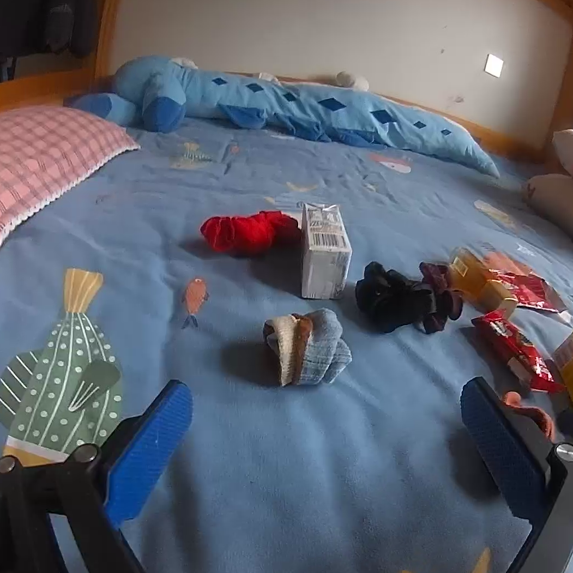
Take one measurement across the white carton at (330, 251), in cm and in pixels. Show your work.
Real size ≈ 4.2 cm
Edges: (302, 251), (352, 251)
Size in pixels = 352 - 302 = 50 px
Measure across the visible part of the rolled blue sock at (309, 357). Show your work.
Real size ≈ 4.7 cm
Edges: (300, 315), (315, 385)
Size in pixels = √((315 - 300)² + (385 - 315)²) = 72 px
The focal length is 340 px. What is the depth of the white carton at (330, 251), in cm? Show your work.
Distance = focal length · real size / size in pixels = 340 · 4.2 / 50 = 28.6 cm
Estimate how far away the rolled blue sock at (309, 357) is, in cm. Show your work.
Distance = focal length · real size / size in pixels = 340 · 4.7 / 72 = 22.2 cm
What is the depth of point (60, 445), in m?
0.13
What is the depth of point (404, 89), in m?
1.12
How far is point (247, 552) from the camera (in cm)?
12.5
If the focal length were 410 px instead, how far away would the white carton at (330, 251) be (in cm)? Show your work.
Distance = focal length · real size / size in pixels = 410 · 4.2 / 50 = 34.4 cm
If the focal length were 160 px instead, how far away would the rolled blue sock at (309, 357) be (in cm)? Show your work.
Distance = focal length · real size / size in pixels = 160 · 4.7 / 72 = 10.4 cm
